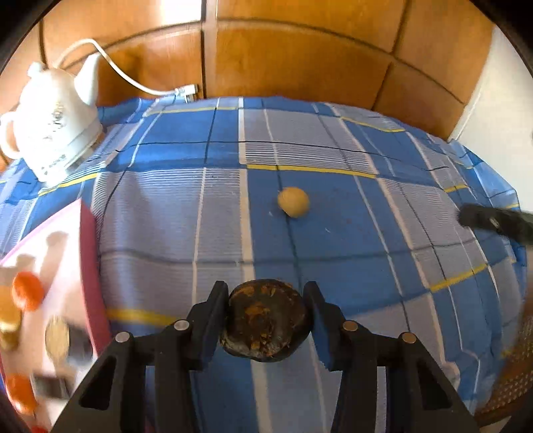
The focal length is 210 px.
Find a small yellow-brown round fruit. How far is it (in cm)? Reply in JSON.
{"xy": [293, 200], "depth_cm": 16.8}
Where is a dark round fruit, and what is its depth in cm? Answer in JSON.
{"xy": [267, 319], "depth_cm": 9.5}
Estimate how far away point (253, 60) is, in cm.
27.7
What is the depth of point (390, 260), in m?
0.167
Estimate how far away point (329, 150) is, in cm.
24.5
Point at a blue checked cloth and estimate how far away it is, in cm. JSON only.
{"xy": [180, 185], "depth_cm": 18.4}
